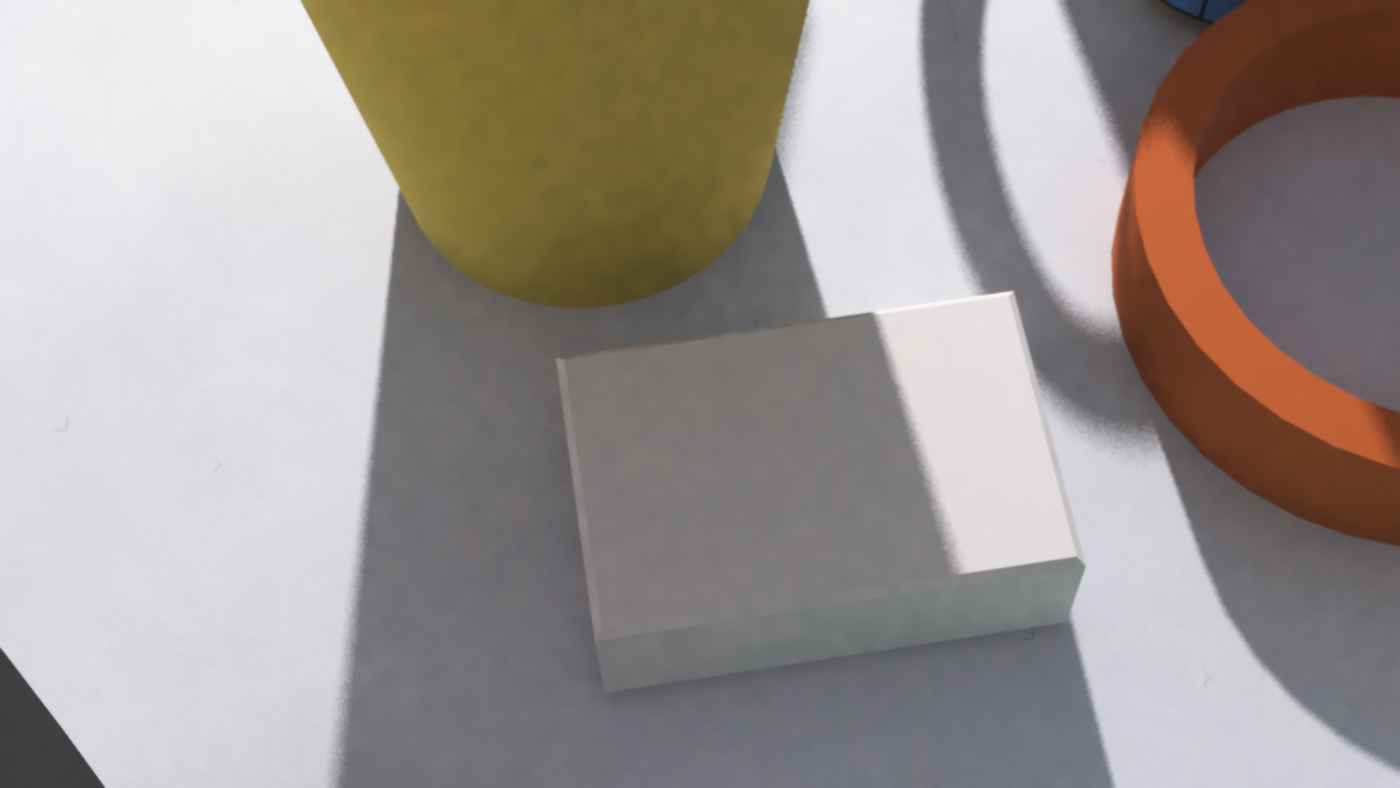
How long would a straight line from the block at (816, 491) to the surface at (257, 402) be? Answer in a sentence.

The 3D distance between the block at (816, 491) and the surface at (257, 402) comes to 9.6 cm.

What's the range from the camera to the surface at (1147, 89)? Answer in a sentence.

The surface at (1147, 89) lies at roughly 35.7 cm from the camera.

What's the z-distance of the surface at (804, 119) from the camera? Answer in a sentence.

Relative to the camera, the surface at (804, 119) sits at a depth of 35.6 cm.

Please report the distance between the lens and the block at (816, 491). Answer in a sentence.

The range from the camera to the block at (816, 491) is 29.6 cm.

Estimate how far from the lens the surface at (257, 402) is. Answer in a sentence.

The estimated depth of the surface at (257, 402) from the camera is 33.2 cm.

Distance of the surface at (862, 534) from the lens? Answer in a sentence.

The estimated depth of the surface at (862, 534) from the camera is 29.3 cm.

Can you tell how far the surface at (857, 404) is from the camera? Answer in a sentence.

Measured from the camera, the surface at (857, 404) is 30.3 cm away.

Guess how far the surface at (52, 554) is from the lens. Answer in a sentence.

The camera is separated from the surface at (52, 554) by 32.0 cm.

